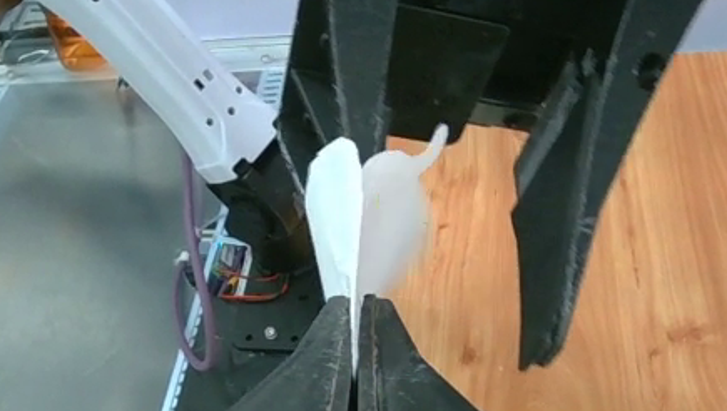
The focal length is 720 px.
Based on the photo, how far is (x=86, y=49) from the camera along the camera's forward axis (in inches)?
35.47

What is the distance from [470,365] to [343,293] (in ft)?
1.48

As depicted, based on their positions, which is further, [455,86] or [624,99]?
[455,86]

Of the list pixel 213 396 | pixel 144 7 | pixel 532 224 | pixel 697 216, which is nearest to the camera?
pixel 532 224

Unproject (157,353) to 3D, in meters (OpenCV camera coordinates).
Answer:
(-0.179, 0.129, 0.619)

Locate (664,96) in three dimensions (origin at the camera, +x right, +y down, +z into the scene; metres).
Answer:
(0.295, -0.107, 0.708)

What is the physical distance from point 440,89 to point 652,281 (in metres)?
0.44

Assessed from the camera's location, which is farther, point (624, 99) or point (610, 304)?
point (610, 304)

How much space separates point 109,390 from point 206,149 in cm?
23.9

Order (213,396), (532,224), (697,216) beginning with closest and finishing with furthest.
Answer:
(532,224), (213,396), (697,216)

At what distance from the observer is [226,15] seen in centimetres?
84.7

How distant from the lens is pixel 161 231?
708mm

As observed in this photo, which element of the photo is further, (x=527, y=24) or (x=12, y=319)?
(x=12, y=319)

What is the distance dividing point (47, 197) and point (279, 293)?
31.4cm

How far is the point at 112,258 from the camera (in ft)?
2.29

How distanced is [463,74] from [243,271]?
47.1 cm

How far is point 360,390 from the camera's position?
3.75 inches

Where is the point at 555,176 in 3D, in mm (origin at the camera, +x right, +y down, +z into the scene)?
(53, -8, 199)

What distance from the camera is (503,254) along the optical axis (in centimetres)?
62.5

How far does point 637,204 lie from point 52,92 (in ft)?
2.25

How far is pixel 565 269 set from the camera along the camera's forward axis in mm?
184

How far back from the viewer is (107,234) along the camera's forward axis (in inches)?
28.21

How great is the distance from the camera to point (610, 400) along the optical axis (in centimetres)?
53.0
